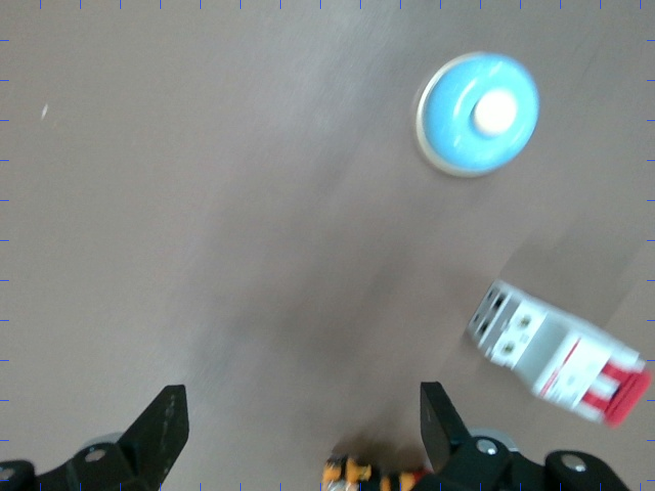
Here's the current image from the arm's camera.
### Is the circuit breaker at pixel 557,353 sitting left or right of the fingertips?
right

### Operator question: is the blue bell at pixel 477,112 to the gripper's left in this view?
no

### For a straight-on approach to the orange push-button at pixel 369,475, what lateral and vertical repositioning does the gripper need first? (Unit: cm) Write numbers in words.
right: four centimetres, then down: eleven centimetres

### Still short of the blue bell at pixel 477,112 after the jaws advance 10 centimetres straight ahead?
no

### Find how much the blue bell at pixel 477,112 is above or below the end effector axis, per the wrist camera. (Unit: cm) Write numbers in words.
up: twelve centimetres

